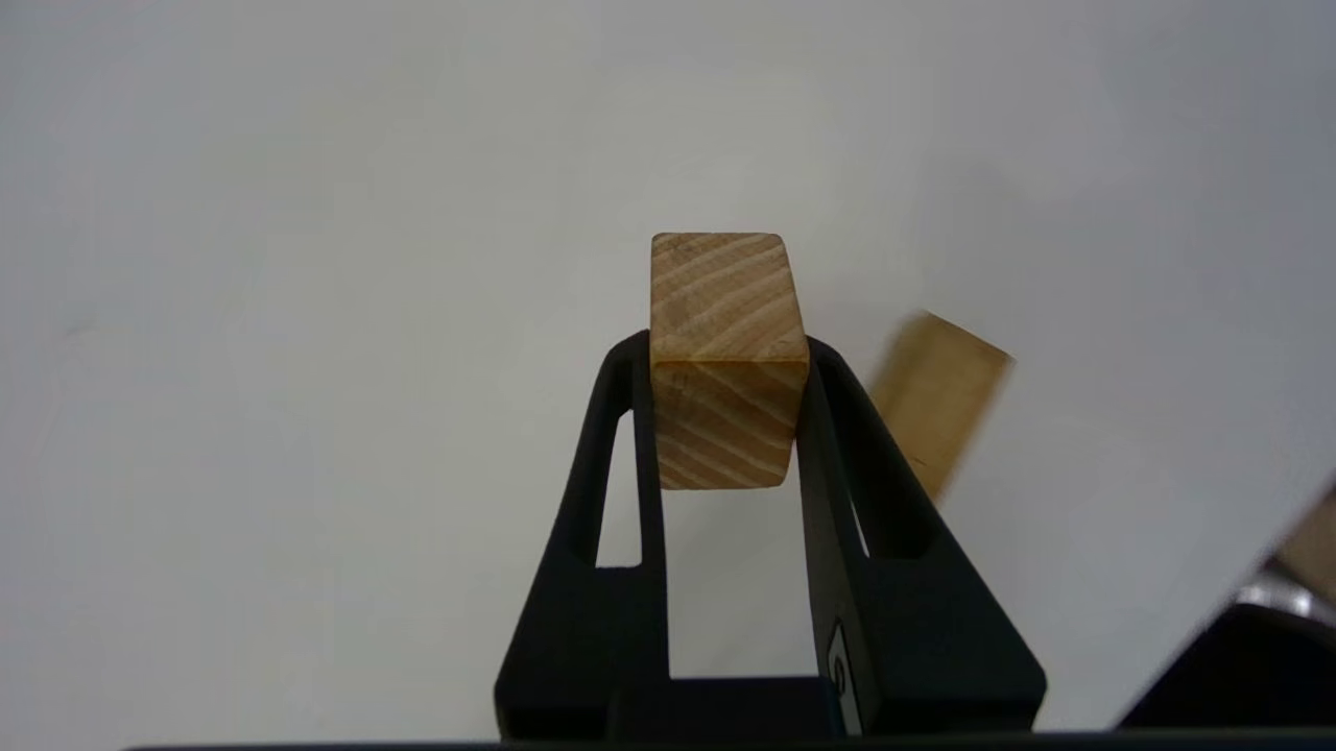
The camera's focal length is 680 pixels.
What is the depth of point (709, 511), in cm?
26.8
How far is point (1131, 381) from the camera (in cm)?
27.1
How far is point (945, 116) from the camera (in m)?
0.28
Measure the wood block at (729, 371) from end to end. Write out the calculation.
Physical size ≈ 4.7 cm
Edges: (729, 233), (729, 489)
Apparent size = 489 - 233 = 256 px
